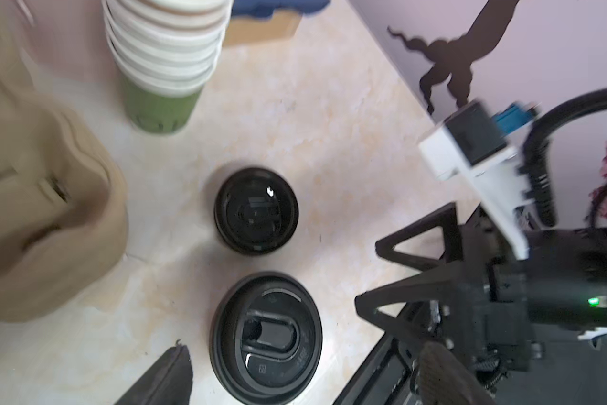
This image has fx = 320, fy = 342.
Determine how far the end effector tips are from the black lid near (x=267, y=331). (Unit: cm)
14.8 cm

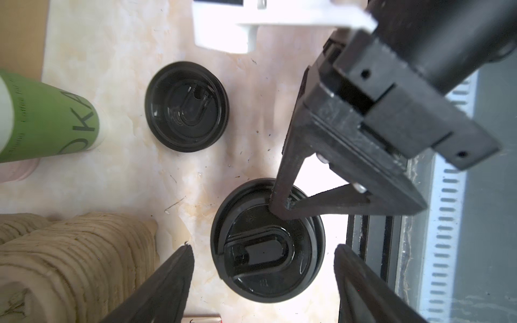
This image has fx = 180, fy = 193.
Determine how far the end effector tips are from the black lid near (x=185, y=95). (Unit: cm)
18.7 cm

